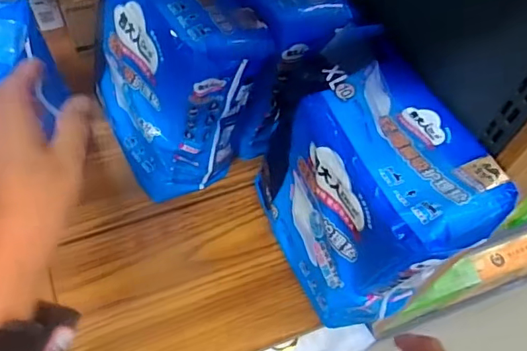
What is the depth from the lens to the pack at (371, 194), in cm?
49.1
